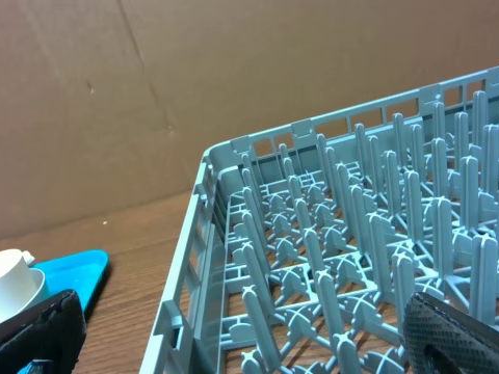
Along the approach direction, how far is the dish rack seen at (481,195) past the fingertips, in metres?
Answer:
Roughly 0.241 m
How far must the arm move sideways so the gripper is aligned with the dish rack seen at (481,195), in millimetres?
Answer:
Right by 246 mm
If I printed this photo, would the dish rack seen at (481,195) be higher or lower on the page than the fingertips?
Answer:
Higher
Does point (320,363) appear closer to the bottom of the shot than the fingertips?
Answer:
Yes
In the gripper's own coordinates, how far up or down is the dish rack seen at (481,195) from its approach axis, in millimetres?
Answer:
Down by 82 mm
